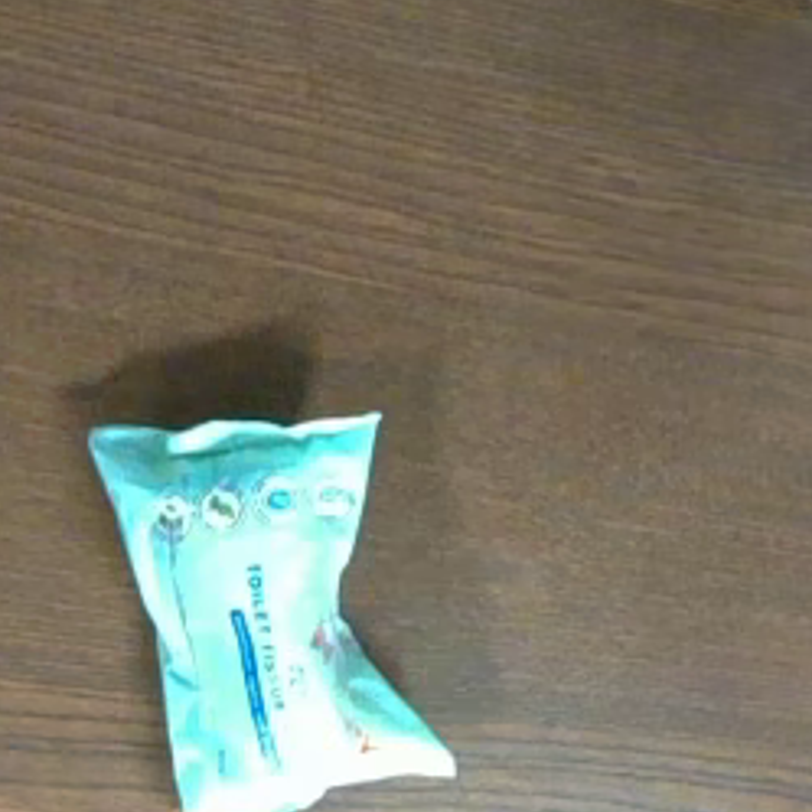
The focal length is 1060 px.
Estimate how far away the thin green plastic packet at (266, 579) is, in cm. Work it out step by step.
Actual size: about 11.0 cm
Edge pixels: (232, 422), (315, 801)
Size in the image = sqrt((315 - 232)^2 + (801 - 422)^2) = 388 px
Depth = focal length * actual size / size in the image = 1060 * 11.0 / 388 = 30.1 cm
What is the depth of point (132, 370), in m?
0.320
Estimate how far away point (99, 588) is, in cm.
32.1
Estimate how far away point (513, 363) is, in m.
0.333
